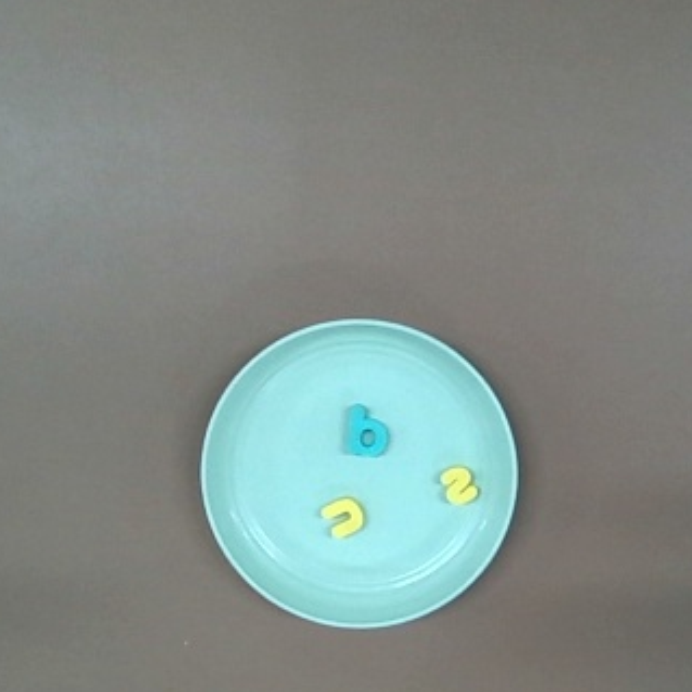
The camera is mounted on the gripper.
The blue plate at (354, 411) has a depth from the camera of 53.8 cm.
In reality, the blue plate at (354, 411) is 19.8 cm wide.
